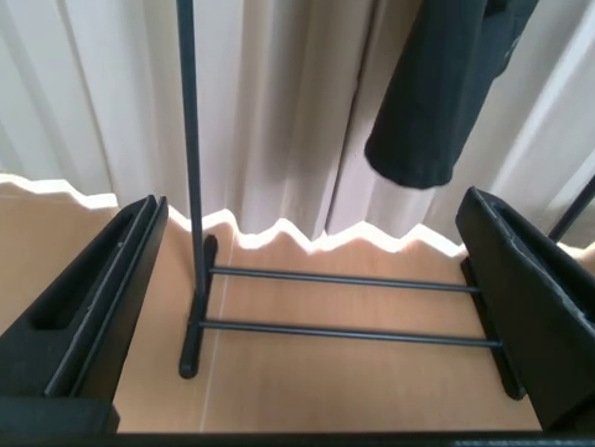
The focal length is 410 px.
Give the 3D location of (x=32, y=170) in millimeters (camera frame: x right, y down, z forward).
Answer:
(-798, -159, 1185)

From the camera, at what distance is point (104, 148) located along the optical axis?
41.58 inches

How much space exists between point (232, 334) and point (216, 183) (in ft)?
1.380

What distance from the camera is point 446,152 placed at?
463 millimetres

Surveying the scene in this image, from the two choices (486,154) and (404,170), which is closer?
(404,170)

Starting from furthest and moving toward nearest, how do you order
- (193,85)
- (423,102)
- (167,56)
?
(167,56), (193,85), (423,102)

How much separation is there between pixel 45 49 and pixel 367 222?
960 mm

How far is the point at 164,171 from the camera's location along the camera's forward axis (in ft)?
3.701

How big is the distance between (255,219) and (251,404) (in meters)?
0.508

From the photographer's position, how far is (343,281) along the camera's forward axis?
1.126 meters

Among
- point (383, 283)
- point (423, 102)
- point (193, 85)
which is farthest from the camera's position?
point (383, 283)

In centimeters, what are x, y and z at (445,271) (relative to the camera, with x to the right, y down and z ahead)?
(43.8, 14.2, 122.1)

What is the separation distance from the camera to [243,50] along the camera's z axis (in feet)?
2.851

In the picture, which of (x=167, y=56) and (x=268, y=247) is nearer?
(x=167, y=56)

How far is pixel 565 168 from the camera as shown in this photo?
1.100 m

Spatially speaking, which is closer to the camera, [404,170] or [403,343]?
[404,170]

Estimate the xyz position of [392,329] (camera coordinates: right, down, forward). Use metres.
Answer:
(0.239, 0.269, 1.040)

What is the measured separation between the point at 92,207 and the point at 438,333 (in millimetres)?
1066

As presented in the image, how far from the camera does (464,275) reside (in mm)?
1205

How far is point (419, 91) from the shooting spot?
16.66 inches

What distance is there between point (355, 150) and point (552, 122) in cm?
51.2

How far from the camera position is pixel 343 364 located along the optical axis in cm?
95.5

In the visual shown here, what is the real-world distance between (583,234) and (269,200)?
0.964 meters
